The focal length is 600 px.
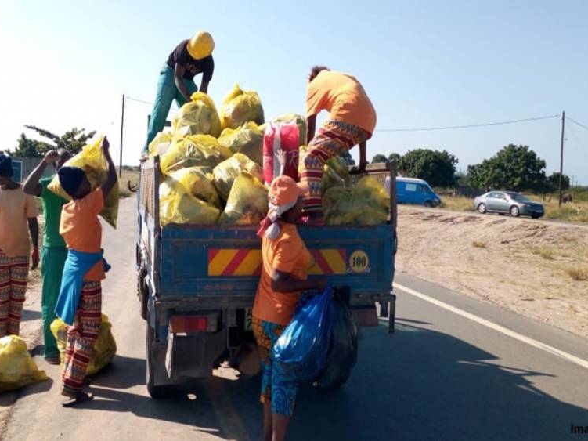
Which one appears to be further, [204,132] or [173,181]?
[204,132]

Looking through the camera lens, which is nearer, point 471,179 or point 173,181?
point 173,181

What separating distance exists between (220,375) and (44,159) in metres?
2.59

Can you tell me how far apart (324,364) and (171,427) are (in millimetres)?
1427

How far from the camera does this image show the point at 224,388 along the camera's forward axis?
5.26m

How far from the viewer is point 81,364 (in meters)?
4.81

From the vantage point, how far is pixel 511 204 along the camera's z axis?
111 feet

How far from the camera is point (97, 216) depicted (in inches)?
195

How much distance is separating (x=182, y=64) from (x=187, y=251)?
413 centimetres

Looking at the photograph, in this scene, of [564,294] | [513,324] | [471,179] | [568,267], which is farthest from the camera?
[471,179]

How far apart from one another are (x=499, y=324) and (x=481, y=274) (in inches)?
229

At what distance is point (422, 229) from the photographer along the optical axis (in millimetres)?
25950

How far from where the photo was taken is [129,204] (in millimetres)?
33226

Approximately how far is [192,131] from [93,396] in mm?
2711

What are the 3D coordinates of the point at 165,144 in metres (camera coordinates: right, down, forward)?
(-1.24, -0.74, 5.80)

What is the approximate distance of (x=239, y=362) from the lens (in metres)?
4.51

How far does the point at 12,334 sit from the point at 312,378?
3703 millimetres

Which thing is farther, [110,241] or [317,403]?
[110,241]

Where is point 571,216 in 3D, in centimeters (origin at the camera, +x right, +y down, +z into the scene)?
(1606, -23, 3580)

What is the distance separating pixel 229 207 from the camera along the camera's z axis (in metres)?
4.42

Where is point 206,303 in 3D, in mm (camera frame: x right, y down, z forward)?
(-611, 577, 4180)

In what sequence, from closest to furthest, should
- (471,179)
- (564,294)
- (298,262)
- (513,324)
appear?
1. (298,262)
2. (513,324)
3. (564,294)
4. (471,179)

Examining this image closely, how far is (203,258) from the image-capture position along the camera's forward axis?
416cm
